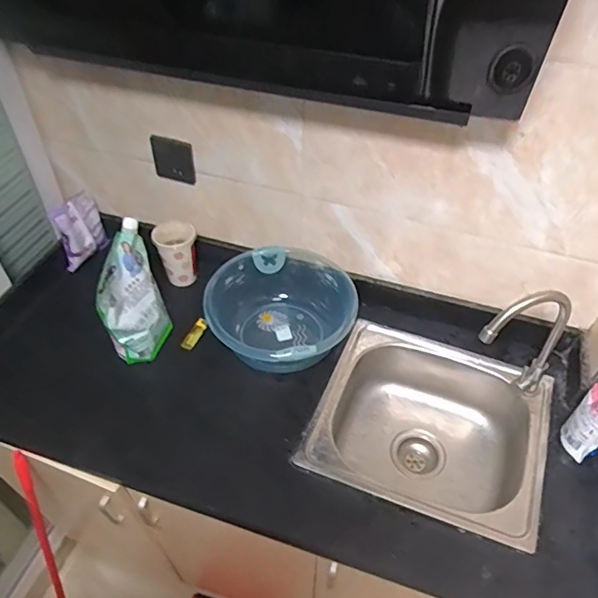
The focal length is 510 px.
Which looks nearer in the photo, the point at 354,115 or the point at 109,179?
the point at 354,115

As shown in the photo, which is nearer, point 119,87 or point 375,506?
point 375,506

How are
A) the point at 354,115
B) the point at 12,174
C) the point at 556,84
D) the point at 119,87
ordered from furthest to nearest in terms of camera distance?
1. the point at 12,174
2. the point at 119,87
3. the point at 354,115
4. the point at 556,84

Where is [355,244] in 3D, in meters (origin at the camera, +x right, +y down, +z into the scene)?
(0.118, -0.110, 1.061)

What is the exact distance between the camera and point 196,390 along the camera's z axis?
1.041 metres

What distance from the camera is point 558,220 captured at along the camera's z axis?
0.872m

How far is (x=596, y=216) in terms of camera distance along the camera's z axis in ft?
2.794

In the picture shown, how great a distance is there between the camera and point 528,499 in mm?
810

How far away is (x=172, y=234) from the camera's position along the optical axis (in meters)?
1.108

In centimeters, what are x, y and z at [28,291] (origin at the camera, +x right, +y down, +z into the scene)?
(-58.7, -1.3, 113.1)

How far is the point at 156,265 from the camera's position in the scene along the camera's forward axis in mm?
1162

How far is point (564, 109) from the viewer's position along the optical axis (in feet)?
2.502

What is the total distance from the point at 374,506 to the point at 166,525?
3.107ft

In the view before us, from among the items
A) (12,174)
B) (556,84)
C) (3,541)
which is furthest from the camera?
(3,541)

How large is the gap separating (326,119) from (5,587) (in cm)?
146.6

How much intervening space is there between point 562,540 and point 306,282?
0.658 meters

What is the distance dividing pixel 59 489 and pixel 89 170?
0.852m

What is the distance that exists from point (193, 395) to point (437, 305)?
55.0 centimetres

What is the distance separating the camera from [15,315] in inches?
44.20

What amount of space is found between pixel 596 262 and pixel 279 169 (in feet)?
1.971

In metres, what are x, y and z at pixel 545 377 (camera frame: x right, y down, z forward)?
(0.488, 0.156, 0.985)

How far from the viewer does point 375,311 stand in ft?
3.810

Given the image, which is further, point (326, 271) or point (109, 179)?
point (109, 179)
